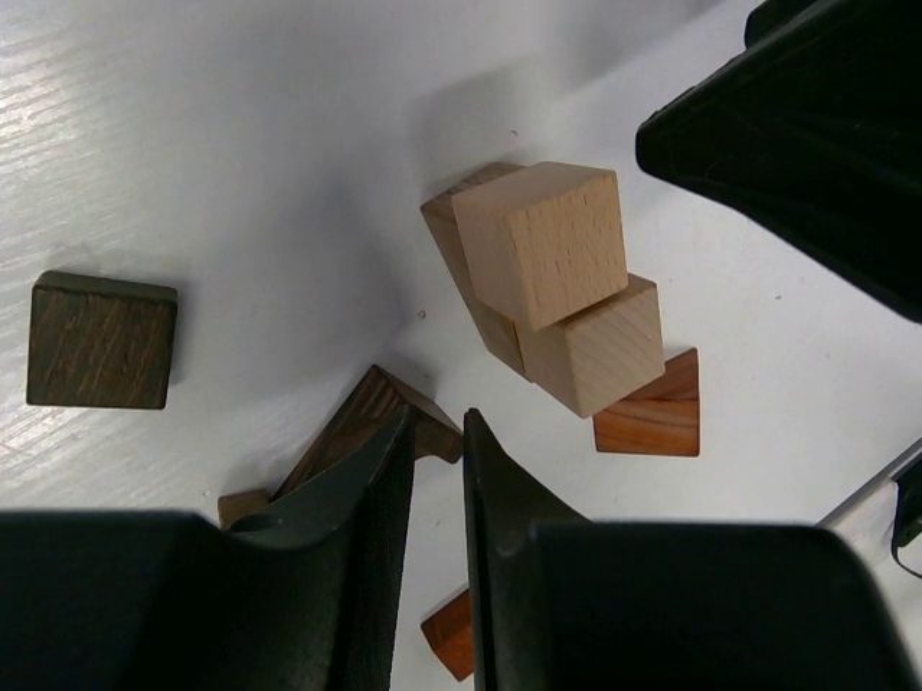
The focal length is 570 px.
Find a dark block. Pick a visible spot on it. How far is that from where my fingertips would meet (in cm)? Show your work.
Where the fingertips would meet: pixel (436, 416), depth ≈ 14.9 cm
Dark block: pixel (101, 331), depth ≈ 13.3 cm
Ahead = object depth - fingertip depth = 13.3 - 14.9 = -1.6 cm
Right of the fingertips ≈ -7.9 cm
Down from the fingertips ≈ -2.2 cm
Total distance = sqrt(ahead^2 + right^2 + down^2) = sqrt((-1.6)^2 + (-7.9)^2 + (-2.2)^2) = 8.4 cm
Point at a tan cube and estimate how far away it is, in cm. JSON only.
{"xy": [542, 241], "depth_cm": 12.6}
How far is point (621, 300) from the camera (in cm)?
14.4
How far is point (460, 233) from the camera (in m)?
0.150
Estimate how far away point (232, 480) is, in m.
0.177
